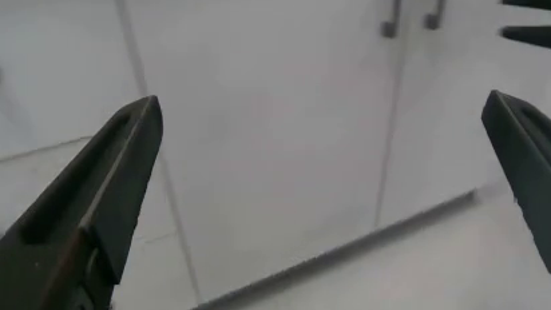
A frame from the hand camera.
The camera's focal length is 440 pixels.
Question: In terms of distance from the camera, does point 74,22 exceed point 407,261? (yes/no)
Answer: No

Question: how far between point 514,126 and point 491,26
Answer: 0.744 metres

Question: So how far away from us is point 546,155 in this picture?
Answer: 0.095 metres

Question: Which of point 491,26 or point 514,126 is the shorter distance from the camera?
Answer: Point 514,126

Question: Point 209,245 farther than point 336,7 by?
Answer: 0.191 metres

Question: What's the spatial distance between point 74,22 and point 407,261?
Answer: 0.858 metres

